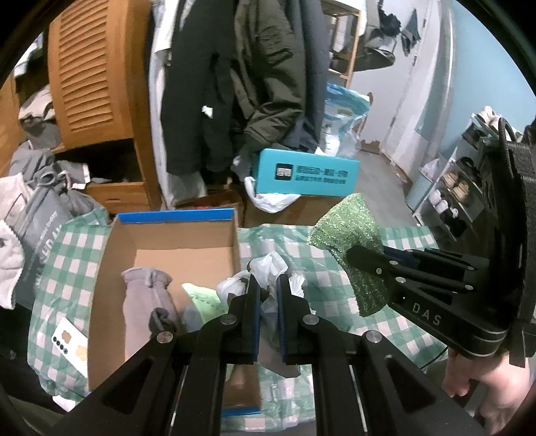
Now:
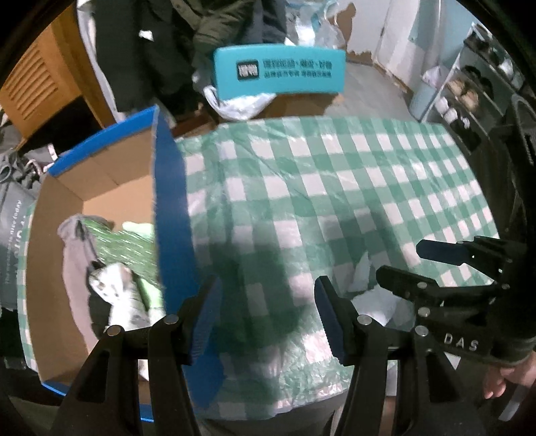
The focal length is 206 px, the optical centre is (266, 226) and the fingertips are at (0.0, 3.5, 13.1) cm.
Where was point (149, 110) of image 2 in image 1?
[228, 208]
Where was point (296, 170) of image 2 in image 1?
[313, 268]
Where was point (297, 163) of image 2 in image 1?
[314, 263]
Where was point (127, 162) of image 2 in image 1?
[193, 236]
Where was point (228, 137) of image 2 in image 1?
[270, 235]
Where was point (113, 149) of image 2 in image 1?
[186, 224]
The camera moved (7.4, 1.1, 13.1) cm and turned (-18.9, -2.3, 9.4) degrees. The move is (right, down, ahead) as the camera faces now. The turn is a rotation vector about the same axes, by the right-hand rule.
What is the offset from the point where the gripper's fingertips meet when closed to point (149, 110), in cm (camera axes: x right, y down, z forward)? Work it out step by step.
In image 1: (228, 208)
Lens distortion: too large to triangulate
Depth by eye ≈ 18.6 cm
Right of the camera ≈ -13.8 cm
Down from the camera ≈ -13.6 cm
Offset = (right, down, depth) - fingertips = (-13.8, -13.6, 18.6) - (0.0, 3.5, 13.1) = (-13.8, -17.1, 5.5) cm
Between the fingers? no
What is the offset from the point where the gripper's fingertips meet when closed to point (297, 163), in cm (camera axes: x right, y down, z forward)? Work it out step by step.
In image 1: (314, 263)
Lens distortion: small
Corrected for the turn = (314, 263) rotated by (18.9, 2.3, -9.4) degrees = (323, 186)
Shift in x = 323 - 297 = 26 px
Pixels from centre = 323 - 266 = 57 px
Depth = (focal length × move right - pixels from centre × move ahead) / shift = (206 × 7.4 - 57 × 13.1) / 26 = (1524.4 - 746.7) / 26 = 777.7 / 26 = 29.9 cm
Right of the camera ≈ 4.7 cm
Down from the camera ≈ -9.5 cm
Offset = (right, down, depth) - fingertips = (4.7, -9.5, 29.9) - (0.0, 3.5, 13.1) = (4.7, -13.0, 16.8) cm
Between the fingers? no
